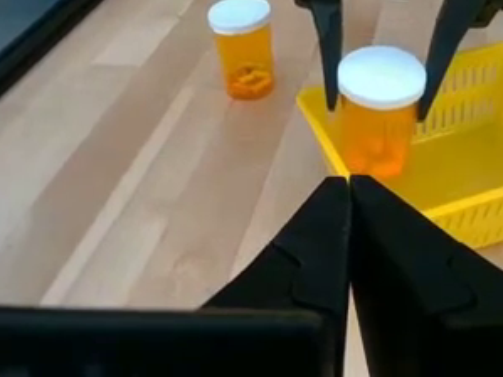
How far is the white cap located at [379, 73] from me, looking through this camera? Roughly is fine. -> 276 millimetres.
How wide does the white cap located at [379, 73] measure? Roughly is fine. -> 43 millimetres.
